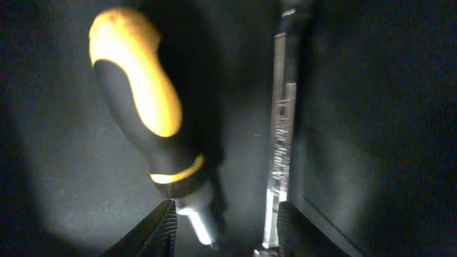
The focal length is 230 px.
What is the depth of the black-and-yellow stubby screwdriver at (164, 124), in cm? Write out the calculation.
Physical span ~ 2.5 cm
Endpoints: (129, 139), (187, 116)
Span in pixels = sqrt((187 - 129)**2 + (139 - 116)**2) = 62 px
Depth = focal length * physical span / span in pixels = 230 * 2.5 / 62 = 9.3 cm
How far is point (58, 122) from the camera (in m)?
0.106
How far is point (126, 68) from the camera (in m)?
0.079
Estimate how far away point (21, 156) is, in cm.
10.7
